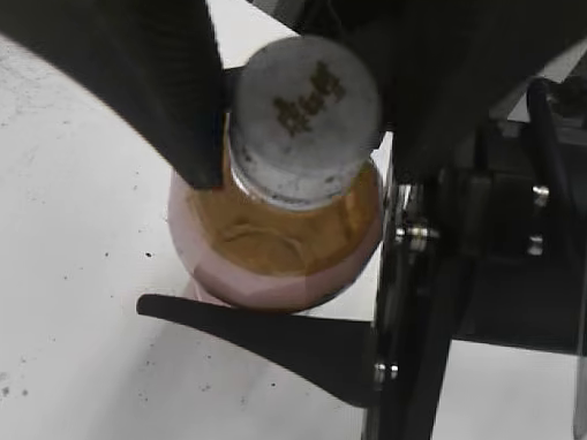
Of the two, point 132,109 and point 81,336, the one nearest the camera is point 132,109.
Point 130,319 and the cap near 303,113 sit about 0.227 m from each other.
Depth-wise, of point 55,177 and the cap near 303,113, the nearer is the cap near 303,113.
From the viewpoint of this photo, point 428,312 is 0.148 m away.
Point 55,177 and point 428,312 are 0.242 m apart.
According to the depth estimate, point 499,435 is 0.316 m from the camera.
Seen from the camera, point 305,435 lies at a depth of 0.301 m.
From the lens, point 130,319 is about 0.304 m away.
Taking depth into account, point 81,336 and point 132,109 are 0.240 m apart.
